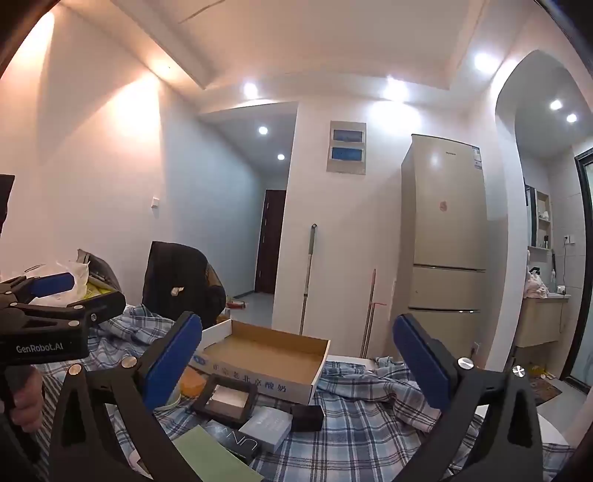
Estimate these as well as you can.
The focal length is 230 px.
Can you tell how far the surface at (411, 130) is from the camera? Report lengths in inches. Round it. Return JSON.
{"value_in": 64}
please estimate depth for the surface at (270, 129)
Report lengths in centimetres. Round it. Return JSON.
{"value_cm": 262}
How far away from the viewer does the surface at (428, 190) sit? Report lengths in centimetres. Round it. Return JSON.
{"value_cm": 114}
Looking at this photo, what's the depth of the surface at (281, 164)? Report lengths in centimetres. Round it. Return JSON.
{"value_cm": 383}
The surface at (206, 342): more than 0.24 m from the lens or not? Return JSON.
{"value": true}
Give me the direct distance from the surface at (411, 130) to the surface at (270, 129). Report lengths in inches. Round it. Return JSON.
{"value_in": 69}
